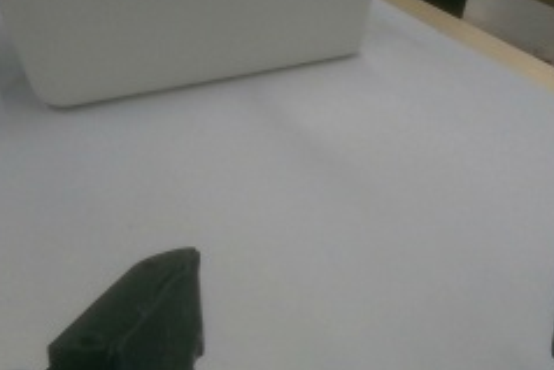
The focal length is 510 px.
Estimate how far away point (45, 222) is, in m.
0.258
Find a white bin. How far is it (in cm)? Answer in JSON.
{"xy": [124, 29], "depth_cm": 31.9}
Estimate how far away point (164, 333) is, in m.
0.077
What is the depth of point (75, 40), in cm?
30.9
